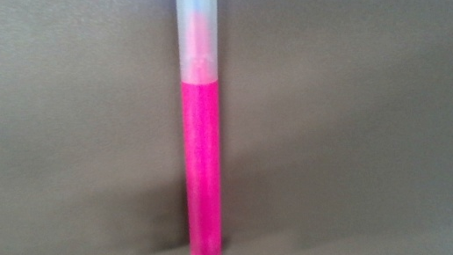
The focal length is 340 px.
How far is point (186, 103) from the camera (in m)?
0.14
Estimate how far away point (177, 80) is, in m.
0.15
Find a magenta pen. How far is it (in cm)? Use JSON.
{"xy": [196, 2], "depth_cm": 12.8}
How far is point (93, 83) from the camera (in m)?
0.15
